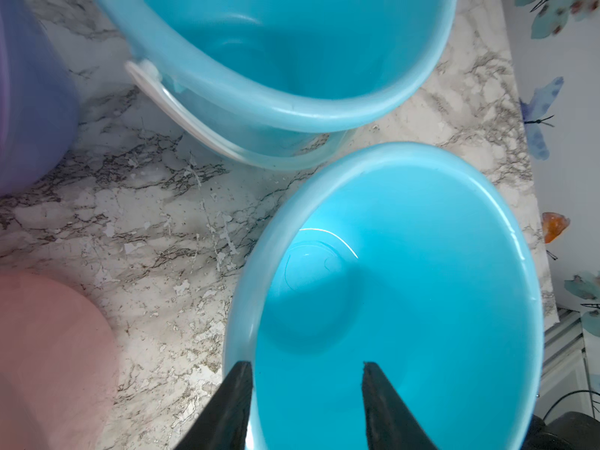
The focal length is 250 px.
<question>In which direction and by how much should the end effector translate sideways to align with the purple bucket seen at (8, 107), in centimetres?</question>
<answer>Roughly 14.1 cm left.</answer>
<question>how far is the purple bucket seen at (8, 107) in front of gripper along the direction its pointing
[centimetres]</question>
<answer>Still 7.1 cm.</answer>
